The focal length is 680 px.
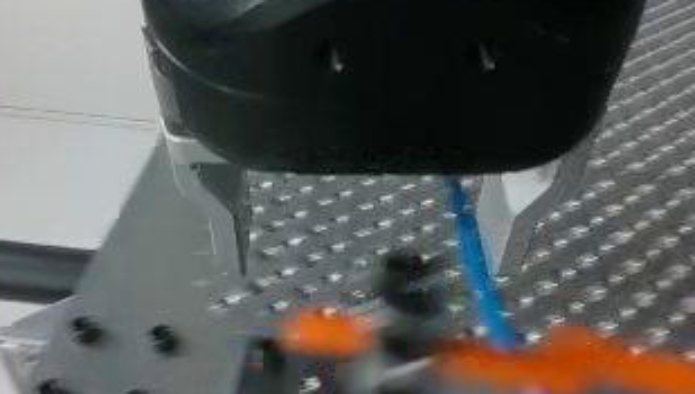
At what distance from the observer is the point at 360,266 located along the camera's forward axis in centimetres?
30.0

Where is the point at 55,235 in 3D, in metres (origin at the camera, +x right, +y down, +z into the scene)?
(-0.568, 0.074, 1.304)

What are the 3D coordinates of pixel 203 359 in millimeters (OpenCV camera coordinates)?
(-54, 61, 253)

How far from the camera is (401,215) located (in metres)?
0.33

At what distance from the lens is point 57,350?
0.25 m

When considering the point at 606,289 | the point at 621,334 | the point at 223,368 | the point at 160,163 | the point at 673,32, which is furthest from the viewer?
the point at 673,32

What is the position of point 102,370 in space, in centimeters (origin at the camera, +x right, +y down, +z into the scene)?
(-9.0, 6.4, 24.6)

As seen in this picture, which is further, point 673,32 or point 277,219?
point 673,32

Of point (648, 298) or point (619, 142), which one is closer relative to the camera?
point (648, 298)

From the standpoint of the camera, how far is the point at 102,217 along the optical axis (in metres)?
1.35

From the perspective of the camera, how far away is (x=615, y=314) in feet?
0.94

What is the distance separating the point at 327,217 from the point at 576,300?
11.6cm

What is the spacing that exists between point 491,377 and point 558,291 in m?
0.06

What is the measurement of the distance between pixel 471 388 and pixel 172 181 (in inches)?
7.01

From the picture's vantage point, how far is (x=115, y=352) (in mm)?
253

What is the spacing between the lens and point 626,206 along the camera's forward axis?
1.135 feet

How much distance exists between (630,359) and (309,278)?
131 mm

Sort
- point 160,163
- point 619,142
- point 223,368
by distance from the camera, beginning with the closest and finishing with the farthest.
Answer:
point 223,368, point 160,163, point 619,142

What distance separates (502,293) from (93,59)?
139.1 cm

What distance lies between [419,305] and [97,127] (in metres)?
1.47

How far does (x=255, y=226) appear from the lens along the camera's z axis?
316 mm

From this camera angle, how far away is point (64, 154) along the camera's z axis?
4.924 ft

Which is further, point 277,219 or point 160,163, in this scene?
point 160,163
